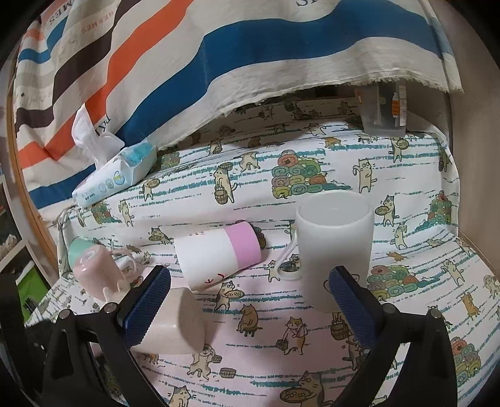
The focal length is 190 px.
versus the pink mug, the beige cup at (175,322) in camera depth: closer
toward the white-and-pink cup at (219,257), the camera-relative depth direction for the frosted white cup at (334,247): farther
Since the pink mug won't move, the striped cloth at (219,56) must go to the left in the image to meet it.
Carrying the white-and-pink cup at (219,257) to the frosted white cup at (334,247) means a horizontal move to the right in the frame.
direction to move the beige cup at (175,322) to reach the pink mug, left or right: left
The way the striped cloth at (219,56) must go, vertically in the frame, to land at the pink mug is down.
